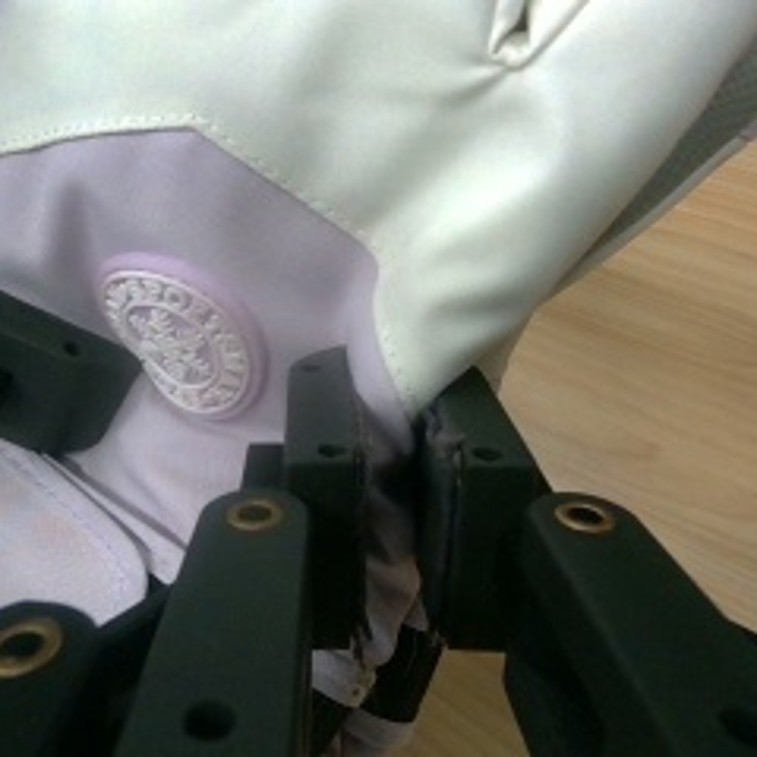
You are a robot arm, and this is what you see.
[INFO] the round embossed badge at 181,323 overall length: 28 mm
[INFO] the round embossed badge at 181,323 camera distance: 98 mm
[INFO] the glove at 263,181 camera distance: 88 mm
